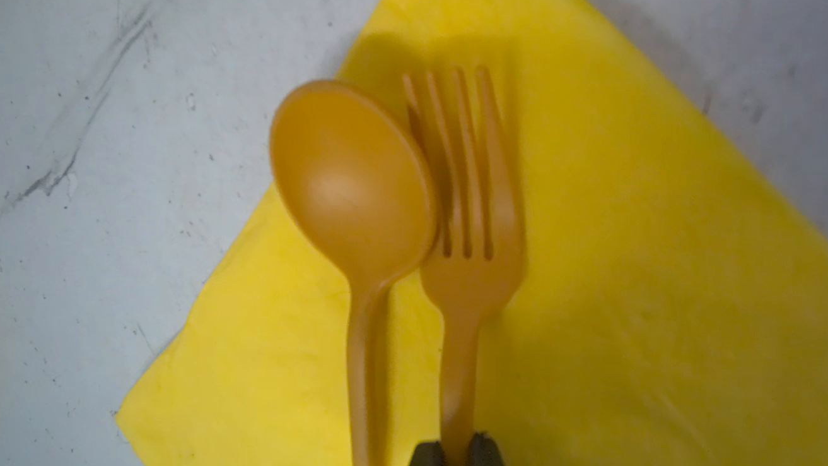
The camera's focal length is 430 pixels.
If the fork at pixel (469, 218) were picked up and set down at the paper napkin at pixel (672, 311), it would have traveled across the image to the right.
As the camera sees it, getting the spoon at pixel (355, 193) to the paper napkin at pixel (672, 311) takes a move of 62 mm right, 21 mm down and 11 mm back.
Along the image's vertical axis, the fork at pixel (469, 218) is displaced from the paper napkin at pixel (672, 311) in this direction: up.
